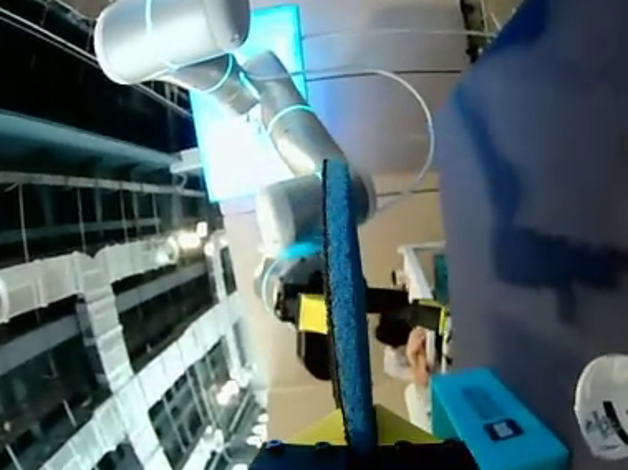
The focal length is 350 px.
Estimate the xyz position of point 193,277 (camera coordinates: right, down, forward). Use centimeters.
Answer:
(-245.9, 79.7, 676.4)

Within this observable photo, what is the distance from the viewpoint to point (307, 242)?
50.4 cm

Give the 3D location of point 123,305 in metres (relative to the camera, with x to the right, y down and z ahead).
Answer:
(-2.986, 0.987, 4.784)

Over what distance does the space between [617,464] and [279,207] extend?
1.802 ft

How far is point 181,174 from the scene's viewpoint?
6.74 m

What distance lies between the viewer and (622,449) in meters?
0.09

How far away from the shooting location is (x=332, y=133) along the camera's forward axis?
2155mm

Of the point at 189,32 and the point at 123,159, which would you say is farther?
the point at 123,159

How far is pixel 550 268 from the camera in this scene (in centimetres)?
40.6

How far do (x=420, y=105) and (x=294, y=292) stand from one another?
2116mm

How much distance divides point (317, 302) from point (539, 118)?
0.40 m

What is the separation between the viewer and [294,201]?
1.586 ft

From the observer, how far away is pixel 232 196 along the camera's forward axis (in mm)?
1970

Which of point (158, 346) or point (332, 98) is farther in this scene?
point (158, 346)

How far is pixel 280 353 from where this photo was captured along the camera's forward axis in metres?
2.62

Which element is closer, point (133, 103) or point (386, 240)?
point (386, 240)

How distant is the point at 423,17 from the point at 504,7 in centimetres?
62.2
